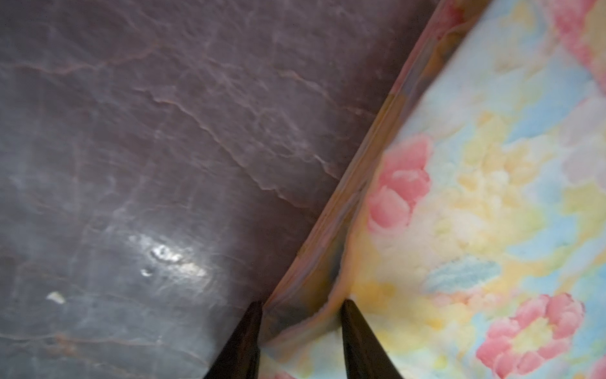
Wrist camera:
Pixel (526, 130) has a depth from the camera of 8.1 cm.
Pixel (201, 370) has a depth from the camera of 9.9 cm.
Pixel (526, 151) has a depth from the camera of 8.4 cm.
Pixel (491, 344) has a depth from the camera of 10.9 cm.
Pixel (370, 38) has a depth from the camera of 8.9 cm.
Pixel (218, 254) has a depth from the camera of 9.2 cm.
